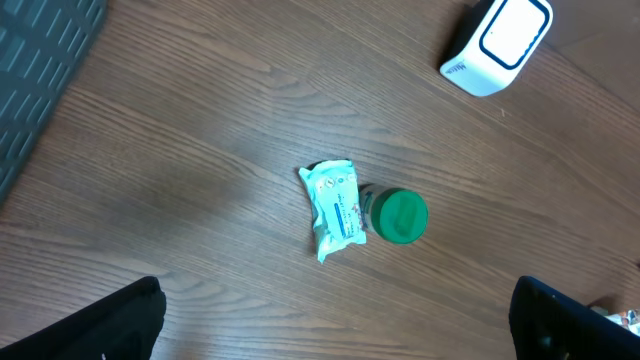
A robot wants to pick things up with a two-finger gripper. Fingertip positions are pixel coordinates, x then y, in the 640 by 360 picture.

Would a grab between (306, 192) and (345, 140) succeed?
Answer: No

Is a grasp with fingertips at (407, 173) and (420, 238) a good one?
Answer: No

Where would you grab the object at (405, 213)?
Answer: [[376, 179], [378, 246]]

